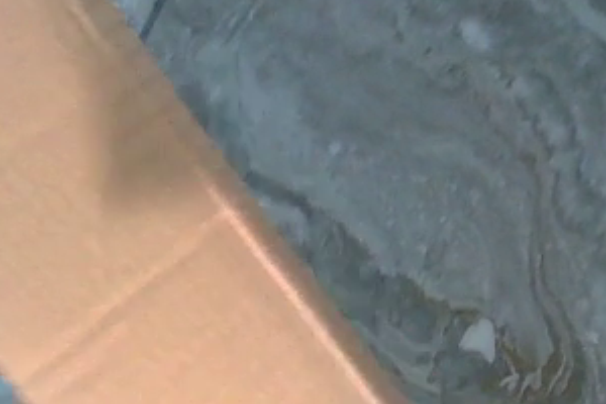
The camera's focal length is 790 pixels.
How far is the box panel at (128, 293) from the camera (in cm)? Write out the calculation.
Physical size ≈ 4.3 cm
Opposite edges: (10, 381), (253, 201)
Size in pixels = √((253 - 10)² + (381 - 201)²) = 302 px
Depth = focal length · physical size / size in pixels = 790 · 4.3 / 302 = 11.2 cm
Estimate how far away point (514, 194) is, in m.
0.388
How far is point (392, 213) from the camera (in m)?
0.442
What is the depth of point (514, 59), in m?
0.424
